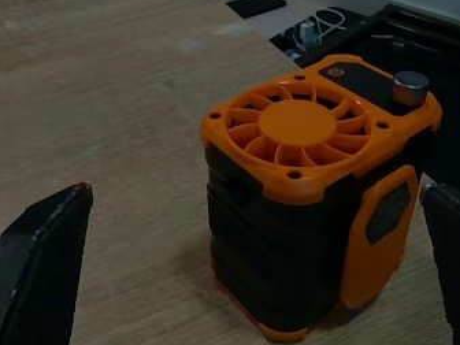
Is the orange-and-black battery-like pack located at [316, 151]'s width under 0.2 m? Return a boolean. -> True
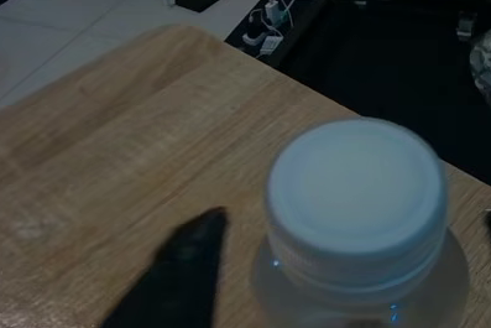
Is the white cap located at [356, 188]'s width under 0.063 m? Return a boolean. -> True
